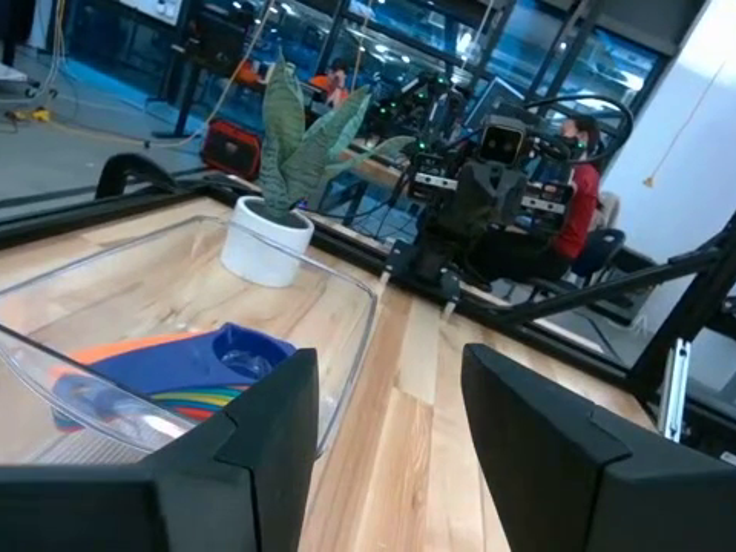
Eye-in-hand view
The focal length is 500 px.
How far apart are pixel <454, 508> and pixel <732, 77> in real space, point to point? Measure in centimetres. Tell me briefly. The actual distance between pixel <454, 508> and pixel <732, 77> is close to 453.1 centimeters.
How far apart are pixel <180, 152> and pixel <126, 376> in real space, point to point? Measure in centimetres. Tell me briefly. The actual distance between pixel <180, 152> and pixel <126, 376> is close to 381.4 centimeters.
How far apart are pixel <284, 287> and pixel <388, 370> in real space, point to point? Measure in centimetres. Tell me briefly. The actual distance between pixel <284, 287> and pixel <388, 370> is close to 16.5 centimeters.
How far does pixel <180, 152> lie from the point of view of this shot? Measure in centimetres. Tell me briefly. The z-distance from the camera to pixel <180, 152> is 368.7 centimeters.
